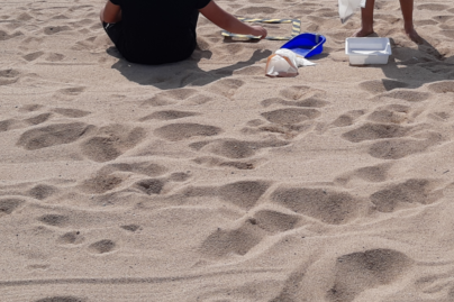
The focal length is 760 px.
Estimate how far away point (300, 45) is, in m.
5.012
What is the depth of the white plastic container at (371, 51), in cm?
471.5
